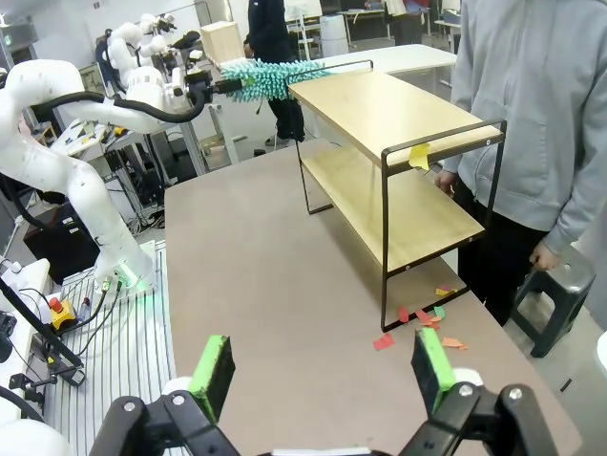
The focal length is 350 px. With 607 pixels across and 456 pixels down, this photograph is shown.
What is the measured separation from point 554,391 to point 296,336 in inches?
49.21

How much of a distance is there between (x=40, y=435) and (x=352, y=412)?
472 mm

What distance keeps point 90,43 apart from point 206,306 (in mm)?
6257

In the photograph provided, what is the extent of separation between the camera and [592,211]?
0.546 m

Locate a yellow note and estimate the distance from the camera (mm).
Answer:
[418,156], 390 mm

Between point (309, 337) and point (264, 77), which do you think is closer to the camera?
point (309, 337)

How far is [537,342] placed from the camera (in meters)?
1.166

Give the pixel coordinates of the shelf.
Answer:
[380, 141]

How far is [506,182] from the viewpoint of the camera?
2.202 feet

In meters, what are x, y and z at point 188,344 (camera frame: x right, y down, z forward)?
(-0.234, 0.236, 0.647)

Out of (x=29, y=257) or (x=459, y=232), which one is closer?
(x=459, y=232)

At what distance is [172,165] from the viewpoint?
8.298 ft

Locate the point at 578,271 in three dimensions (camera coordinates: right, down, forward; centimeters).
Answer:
(108.5, 16.7, 104.0)

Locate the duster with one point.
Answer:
(276,76)

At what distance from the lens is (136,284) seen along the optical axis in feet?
3.188

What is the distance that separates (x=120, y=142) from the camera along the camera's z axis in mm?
2059

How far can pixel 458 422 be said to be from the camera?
79 millimetres

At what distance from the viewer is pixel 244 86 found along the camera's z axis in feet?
2.790

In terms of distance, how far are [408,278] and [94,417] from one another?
0.825 meters
